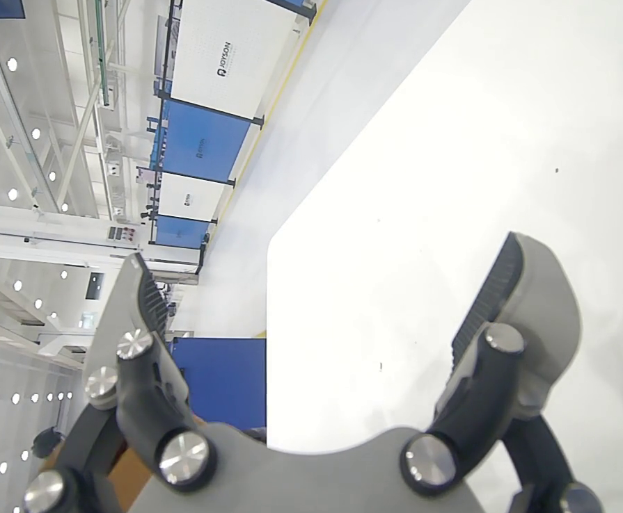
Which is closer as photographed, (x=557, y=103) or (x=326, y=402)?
(x=557, y=103)

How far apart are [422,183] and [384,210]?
0.077 metres

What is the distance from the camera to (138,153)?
5337mm

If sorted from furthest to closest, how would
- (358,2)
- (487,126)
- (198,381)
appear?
(358,2)
(198,381)
(487,126)

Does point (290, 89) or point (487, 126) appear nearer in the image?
point (487, 126)

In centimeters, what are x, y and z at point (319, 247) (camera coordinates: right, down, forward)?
(2.2, -1.7, 67.7)

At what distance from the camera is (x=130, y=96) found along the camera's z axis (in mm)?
4600

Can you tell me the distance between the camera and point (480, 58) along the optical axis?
373 mm

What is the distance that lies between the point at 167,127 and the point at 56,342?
13.837ft

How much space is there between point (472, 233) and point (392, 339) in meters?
0.172

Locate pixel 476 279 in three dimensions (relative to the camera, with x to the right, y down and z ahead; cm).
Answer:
(16.9, 2.4, 34.6)

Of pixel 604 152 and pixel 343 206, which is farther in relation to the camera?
pixel 343 206

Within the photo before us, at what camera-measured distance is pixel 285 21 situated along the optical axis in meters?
2.920

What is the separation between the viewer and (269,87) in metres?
3.849

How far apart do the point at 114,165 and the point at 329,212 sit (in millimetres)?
5806

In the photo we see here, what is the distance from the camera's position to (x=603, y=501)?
0.229 m

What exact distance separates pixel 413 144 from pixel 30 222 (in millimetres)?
5006

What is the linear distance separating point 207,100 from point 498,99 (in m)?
3.954

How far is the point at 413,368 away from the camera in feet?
1.344

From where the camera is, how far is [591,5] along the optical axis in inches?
10.59

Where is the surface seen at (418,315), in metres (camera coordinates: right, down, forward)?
(0.131, 0.072, 0.414)

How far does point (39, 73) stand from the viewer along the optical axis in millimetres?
4043

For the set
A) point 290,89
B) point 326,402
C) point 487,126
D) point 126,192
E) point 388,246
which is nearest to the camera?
point 487,126
